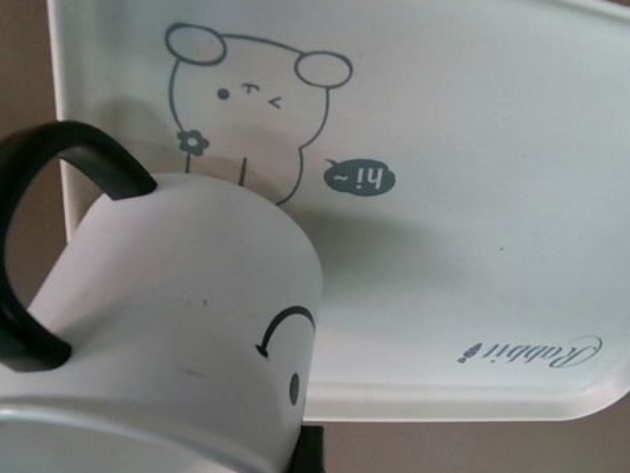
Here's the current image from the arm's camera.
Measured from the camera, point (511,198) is 21 centimetres away.
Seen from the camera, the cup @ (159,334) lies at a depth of 12 centimetres.
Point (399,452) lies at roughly 32 centimetres from the camera.
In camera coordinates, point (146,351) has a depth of 12 centimetres.
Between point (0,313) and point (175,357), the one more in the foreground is point (0,313).
